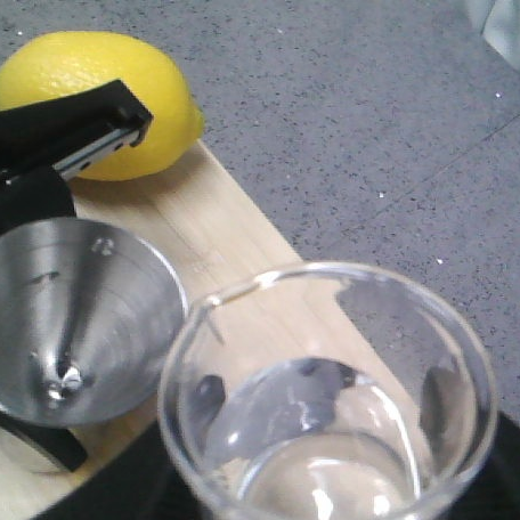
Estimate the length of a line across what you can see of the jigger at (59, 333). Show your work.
True size ≈ 5.3 cm
Endpoints: (24, 421), (104, 224)
Apparent size = √((104 - 24)² + (421 - 224)²) = 213 px
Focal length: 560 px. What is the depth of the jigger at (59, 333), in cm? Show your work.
Depth = focal length × true size / apparent size = 560 × 5.3 / 213 = 13.9 cm
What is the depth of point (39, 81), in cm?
22.7
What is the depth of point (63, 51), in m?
0.233
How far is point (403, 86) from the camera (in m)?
0.435
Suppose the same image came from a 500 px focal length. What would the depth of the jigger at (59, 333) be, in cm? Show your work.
Depth = focal length × true size / apparent size = 500 × 5.3 / 213 = 12.4 cm
